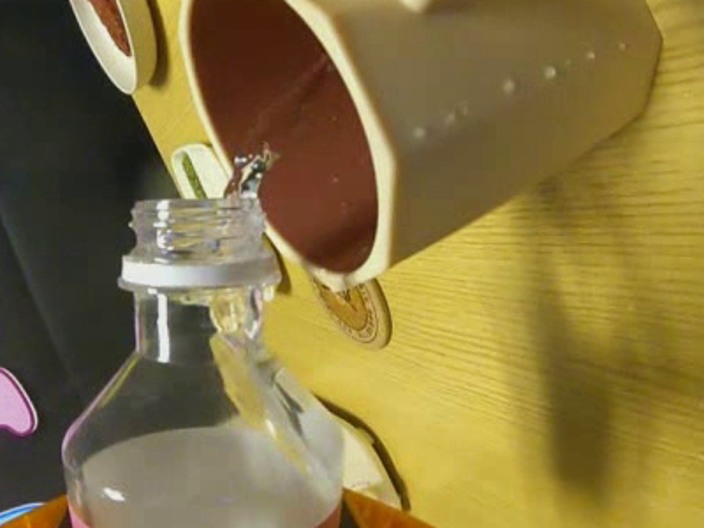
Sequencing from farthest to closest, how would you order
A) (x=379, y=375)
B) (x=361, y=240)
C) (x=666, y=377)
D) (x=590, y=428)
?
(x=379, y=375) > (x=590, y=428) > (x=666, y=377) > (x=361, y=240)

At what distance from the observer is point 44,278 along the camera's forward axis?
0.653 metres

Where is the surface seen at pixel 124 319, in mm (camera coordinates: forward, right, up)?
(691, -288, -82)

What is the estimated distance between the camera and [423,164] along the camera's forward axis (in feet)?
0.364

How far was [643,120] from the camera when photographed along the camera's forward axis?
177mm

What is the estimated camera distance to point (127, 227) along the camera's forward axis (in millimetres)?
700

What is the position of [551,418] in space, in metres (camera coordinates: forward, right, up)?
(0.293, 0.113, -0.094)

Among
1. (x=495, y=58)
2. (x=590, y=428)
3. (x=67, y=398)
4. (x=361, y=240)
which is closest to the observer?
(x=495, y=58)

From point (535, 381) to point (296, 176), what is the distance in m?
0.194

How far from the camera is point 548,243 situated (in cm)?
24.4

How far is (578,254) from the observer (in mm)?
232

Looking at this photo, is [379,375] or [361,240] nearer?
[361,240]

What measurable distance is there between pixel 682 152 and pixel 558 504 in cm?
25.6

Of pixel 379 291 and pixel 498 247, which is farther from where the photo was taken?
pixel 379 291

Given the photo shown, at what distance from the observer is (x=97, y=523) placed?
0.314ft

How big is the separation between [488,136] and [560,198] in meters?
0.121

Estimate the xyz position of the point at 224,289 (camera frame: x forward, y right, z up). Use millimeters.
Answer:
(108, -24, -6)

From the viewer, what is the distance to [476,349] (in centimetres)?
32.6

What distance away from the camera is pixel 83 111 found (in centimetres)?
68.8

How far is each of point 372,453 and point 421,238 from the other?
0.380 meters

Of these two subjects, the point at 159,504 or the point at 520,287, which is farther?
the point at 520,287

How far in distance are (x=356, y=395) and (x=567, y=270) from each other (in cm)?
29.5

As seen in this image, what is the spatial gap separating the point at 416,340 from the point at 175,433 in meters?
0.285
